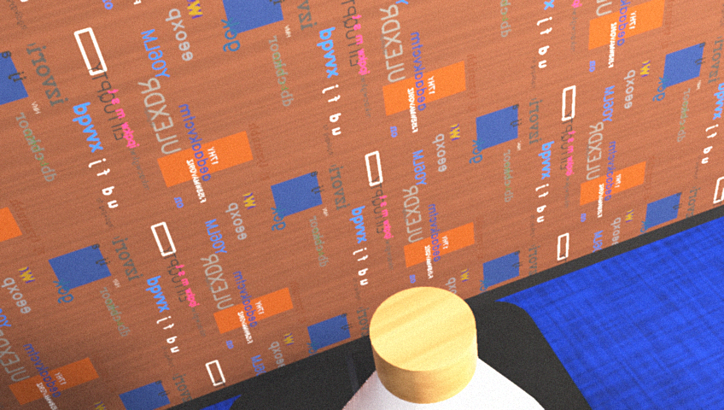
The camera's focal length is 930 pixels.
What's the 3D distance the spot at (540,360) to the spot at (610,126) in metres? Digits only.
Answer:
0.213
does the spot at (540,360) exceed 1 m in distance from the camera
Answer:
No.
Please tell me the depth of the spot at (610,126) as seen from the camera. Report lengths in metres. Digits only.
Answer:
0.452
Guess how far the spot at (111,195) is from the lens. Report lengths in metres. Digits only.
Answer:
0.375
